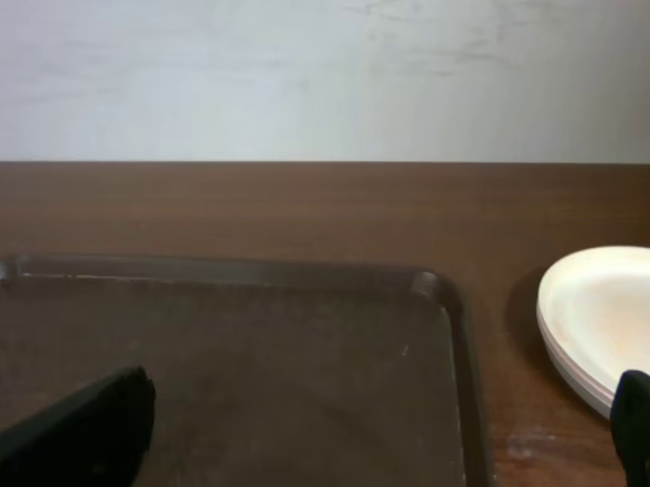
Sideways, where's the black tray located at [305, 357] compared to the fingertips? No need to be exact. 5 cm to the left.
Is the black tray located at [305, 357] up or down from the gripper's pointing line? Down.
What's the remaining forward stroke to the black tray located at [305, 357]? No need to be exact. 19 cm.
